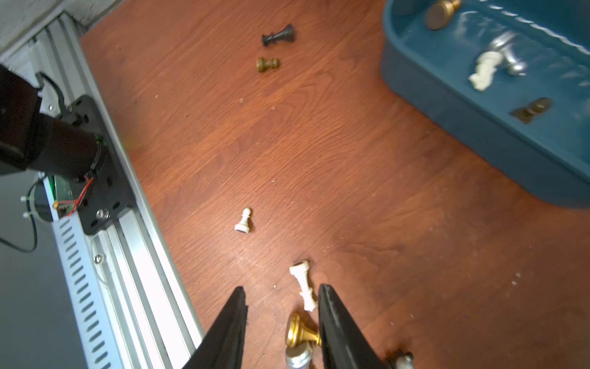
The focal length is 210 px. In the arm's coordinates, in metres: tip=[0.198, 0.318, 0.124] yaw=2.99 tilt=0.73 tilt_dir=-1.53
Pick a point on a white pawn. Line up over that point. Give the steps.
White pawn: at (242, 220)
Spot straight below the gripper: (305, 268)
Error right in the picture ≈ -0.068 m
Error up in the picture ≈ 0.043 m
Picture right, in the arm's axes = (cos(yaw), sin(yaw)) = (cos(2.99), sin(2.99)) = (-0.989, 0.151)
Picture up, in the arm's axes = (-sin(yaw), cos(yaw)) = (-0.151, -0.989)
Move = error right × picture right + error up × picture up = -0.068 × (-0.989, 0.151) + 0.043 × (-0.151, -0.989) = (0.061, -0.053) m
Target = tip + move = (0.198, 0.318) + (0.061, -0.053) = (0.259, 0.265) m
Length of the move = √(0.061² + (-0.053)²) = 0.081 m
Lined up to begin with (within 0.02 m)? 0.081 ≥ 0.02, so no
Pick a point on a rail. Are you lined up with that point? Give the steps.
Rail: at (133, 272)
Spot straight below the gripper: (305, 268)
Error right in the picture ≈ -0.201 m
Error up in the picture ≈ -0.013 m
Picture right, in the arm's axes = (cos(yaw), sin(yaw)) = (cos(2.99), sin(2.99)) = (-0.989, 0.151)
Picture up, in the arm's axes = (-sin(yaw), cos(yaw)) = (-0.151, -0.989)
Move = error right × picture right + error up × picture up = -0.201 × (-0.989, 0.151) + (-0.013) × (-0.151, -0.989) = (0.201, -0.017) m
Target = tip + move = (0.198, 0.318) + (0.201, -0.017) = (0.399, 0.301) m
Length of the move = √(0.201² + (-0.017)²) = 0.202 m
Lined up (within 0.02 m)? 0.202 ≥ 0.02, so no
